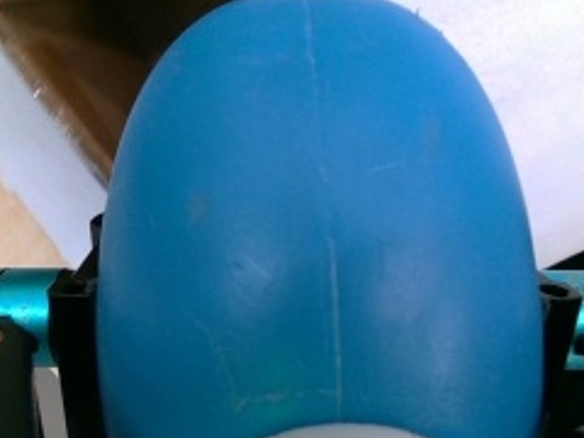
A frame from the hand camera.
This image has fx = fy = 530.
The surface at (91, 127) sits 6 in from the camera.
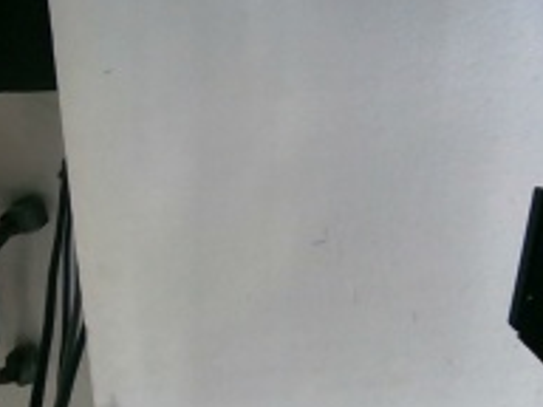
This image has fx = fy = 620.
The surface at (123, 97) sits 9 in from the camera.
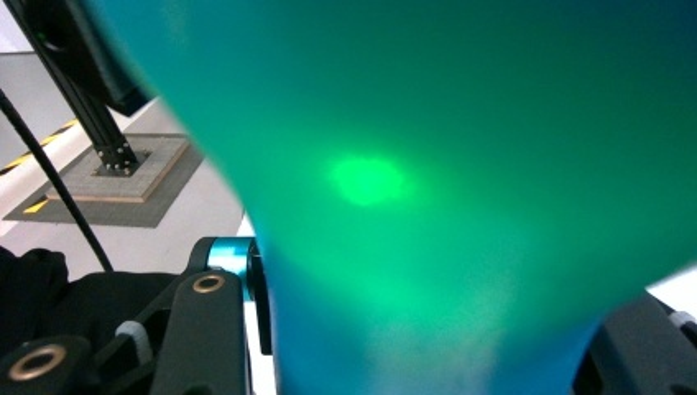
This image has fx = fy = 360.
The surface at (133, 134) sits 72 in from the camera.
